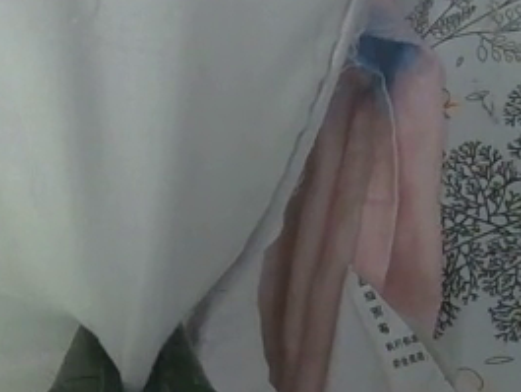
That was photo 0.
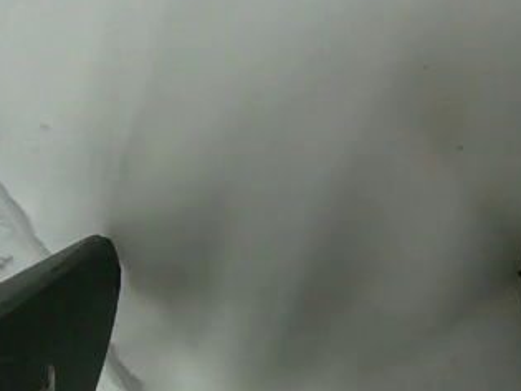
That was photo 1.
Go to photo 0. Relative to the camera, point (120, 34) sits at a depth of 5.5 in.
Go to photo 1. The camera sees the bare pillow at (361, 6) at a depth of 6.0 in.
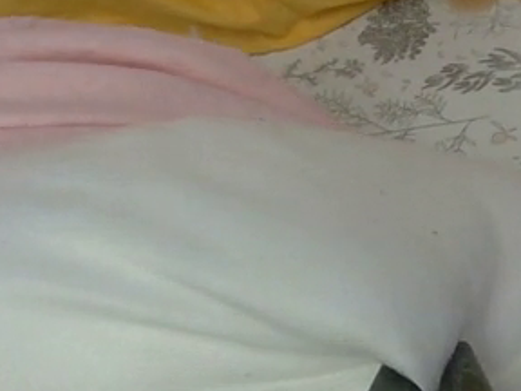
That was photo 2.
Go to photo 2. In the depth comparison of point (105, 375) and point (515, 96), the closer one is point (105, 375).
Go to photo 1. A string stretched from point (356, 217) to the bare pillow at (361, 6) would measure 1.8 in.
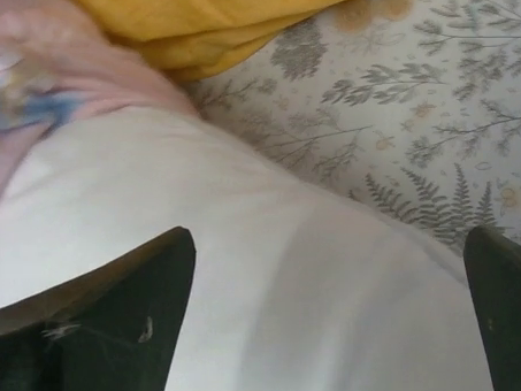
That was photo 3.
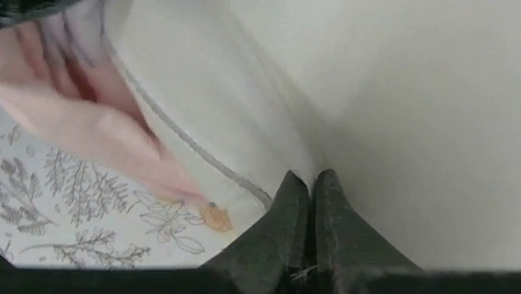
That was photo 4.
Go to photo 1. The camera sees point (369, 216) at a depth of 6.0 in.
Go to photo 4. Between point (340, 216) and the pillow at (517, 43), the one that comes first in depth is point (340, 216).
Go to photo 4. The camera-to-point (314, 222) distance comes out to 4.2 in.
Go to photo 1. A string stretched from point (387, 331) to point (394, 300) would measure 0.3 in.
